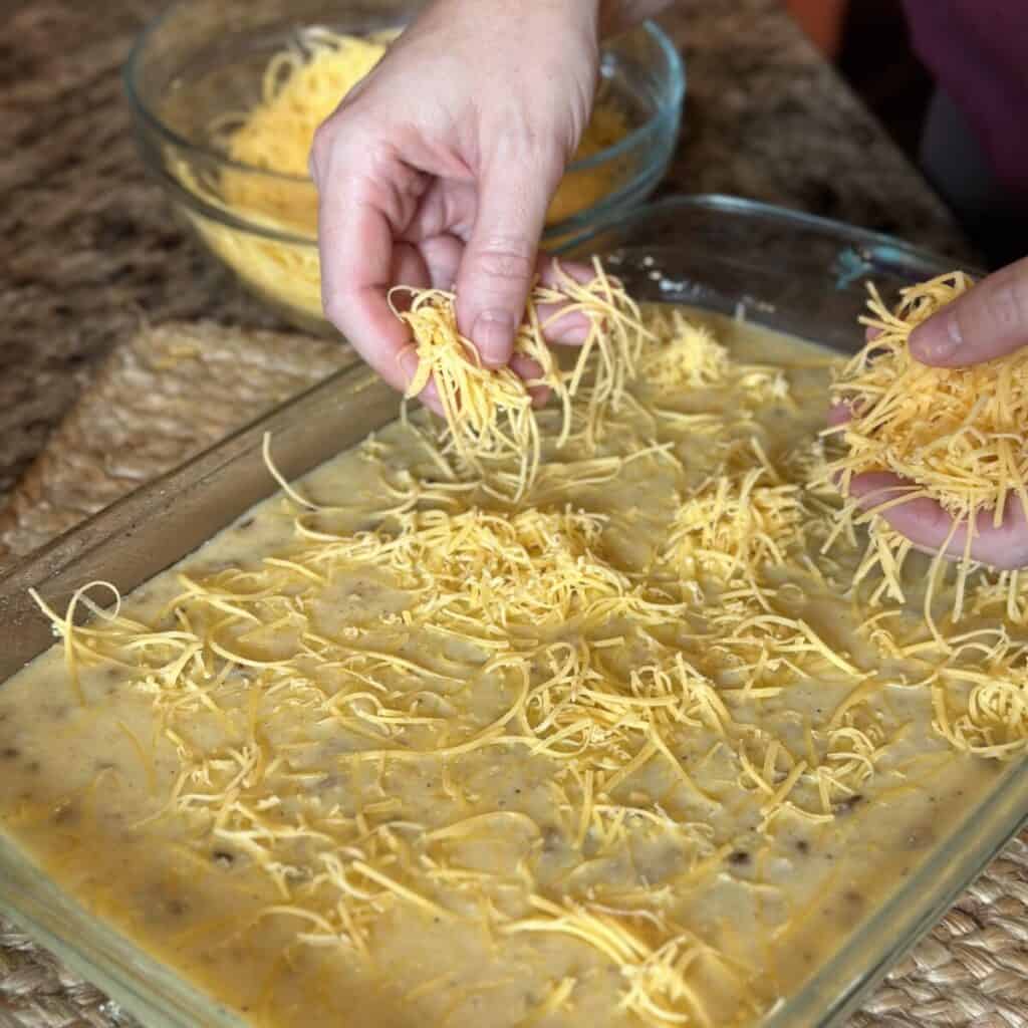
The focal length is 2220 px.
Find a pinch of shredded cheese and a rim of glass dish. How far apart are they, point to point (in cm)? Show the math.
Pinch of shredded cheese: at (506, 394), depth ≈ 68.6 cm
Rim of glass dish: at (216, 157), depth ≈ 77.4 cm
Offset across the image ≈ 13.4 cm
Depth offset = 77.4 − 68.6 = 8.8 cm
Straight-line distance = √(offset across the image² + depth offset²) = √(13.4² + 8.8²) = 16.0 cm
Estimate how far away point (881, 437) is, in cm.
66.3
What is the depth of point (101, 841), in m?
0.601
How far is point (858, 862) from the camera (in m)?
0.596
